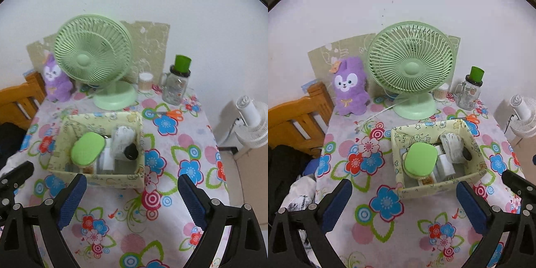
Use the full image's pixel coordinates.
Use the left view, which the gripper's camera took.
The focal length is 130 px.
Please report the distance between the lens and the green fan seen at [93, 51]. roughly 22.3 cm
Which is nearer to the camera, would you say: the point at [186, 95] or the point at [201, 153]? the point at [201, 153]
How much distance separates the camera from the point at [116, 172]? roughly 30.4 cm
